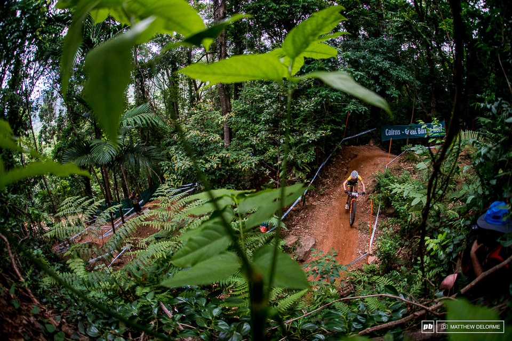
Judging by depth only, is the spot at pixel (223, 264) nearer to the viewer than the broad green leaf seen at (111, 78)? Yes or no?
Answer: no
Judging by depth only, is the spot at pixel (111, 49) nearer to the viewer than the large foreground leaf seen at (239, 69)? Yes or no?
Answer: yes
Judging by depth only, is the spot at pixel (104, 93) nearer to the viewer than the spot at pixel (208, 234)? Yes or no?
Answer: yes
